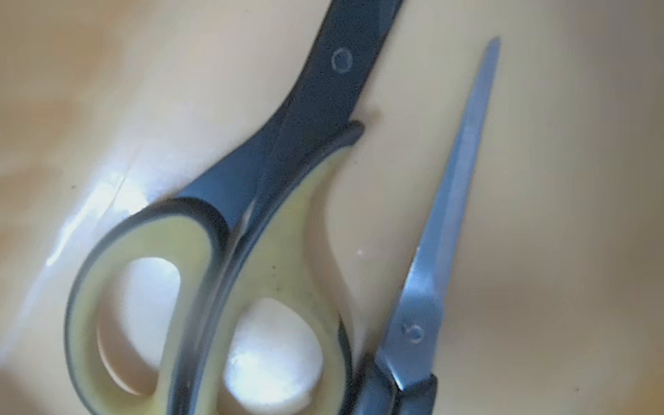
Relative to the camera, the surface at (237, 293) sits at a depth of 12 centimetres.
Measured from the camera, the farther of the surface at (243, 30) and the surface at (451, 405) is the surface at (451, 405).
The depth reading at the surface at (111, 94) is 11 centimetres.
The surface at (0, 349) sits 12 centimetres from the camera.
